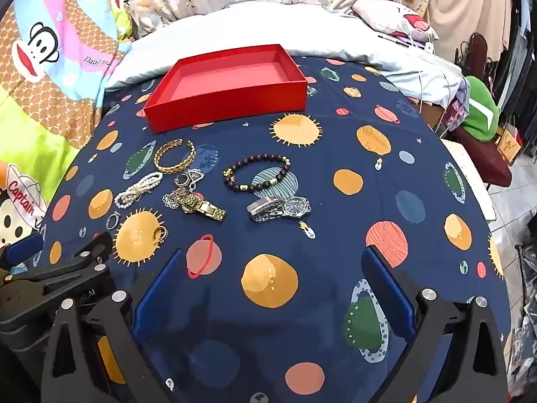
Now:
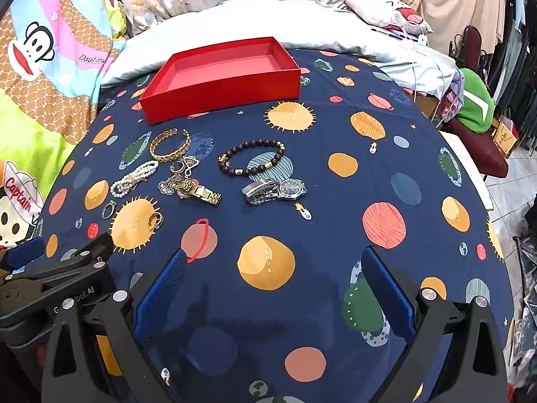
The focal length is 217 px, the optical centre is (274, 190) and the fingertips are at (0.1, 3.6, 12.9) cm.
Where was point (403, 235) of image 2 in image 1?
[405, 254]
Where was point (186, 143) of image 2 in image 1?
[191, 155]
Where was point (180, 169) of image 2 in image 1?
[185, 182]
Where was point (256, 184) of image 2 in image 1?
[261, 202]
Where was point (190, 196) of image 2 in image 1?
[195, 212]
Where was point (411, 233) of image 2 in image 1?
[414, 252]
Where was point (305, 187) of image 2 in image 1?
[310, 206]
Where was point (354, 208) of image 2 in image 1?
[358, 227]
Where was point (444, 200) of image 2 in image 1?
[447, 218]
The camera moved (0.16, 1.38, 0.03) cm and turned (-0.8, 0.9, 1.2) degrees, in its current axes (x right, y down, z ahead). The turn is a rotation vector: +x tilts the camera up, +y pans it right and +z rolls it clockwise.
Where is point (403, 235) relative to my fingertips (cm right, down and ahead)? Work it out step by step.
In image 1: (405, 254)
Lens distortion: too large to triangulate
Estimated depth ≈ 17.7 cm
Right of the camera ≈ 12.2 cm
Down from the camera ≈ 4.3 cm
From the fingertips = (right, down, depth) - fingertips = (12.2, 4.3, 17.7) - (0.1, 3.6, 12.9) = (12.1, 0.7, 4.8) cm
Between the fingers? no
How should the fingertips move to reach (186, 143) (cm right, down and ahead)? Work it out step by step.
In image 1: (191, 155)
Lens distortion: too large to triangulate
Estimated depth ≈ 25.2 cm
Right of the camera ≈ -10.9 cm
Down from the camera ≈ -5.9 cm
From the fingertips = (right, down, depth) - fingertips = (-10.9, -5.9, 25.2) - (0.1, 3.6, 12.9) = (-11.0, -9.5, 12.3) cm
Between the fingers? no
